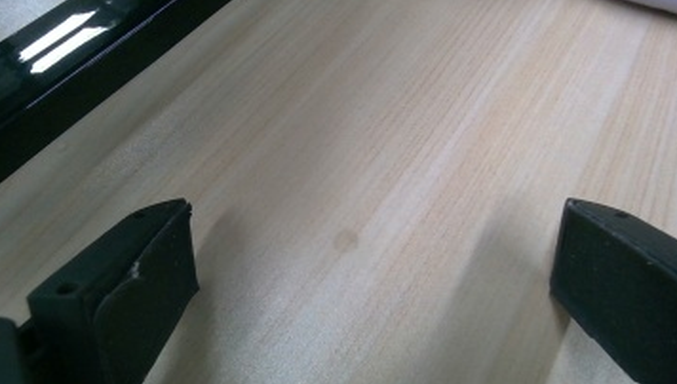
Q: What's the depth of the spot at pixel (250, 265) in this frame in centimeters? Digits only.
A: 10.2
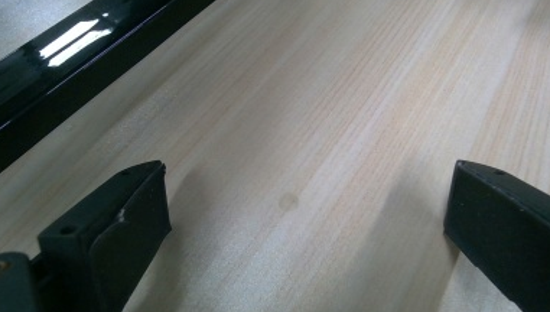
Q: What's the depth of the spot at pixel (316, 289) in this frame in centimeters? Digits only.
A: 9.0
